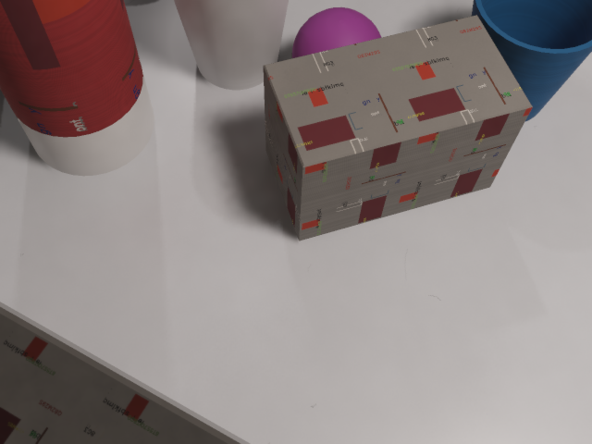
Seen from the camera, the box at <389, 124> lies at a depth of 0.329 metres.
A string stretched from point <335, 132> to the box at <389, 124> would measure 0.027 metres.
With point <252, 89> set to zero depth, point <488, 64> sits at -0.089 metres.
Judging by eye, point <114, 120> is 0.373 metres from the camera.
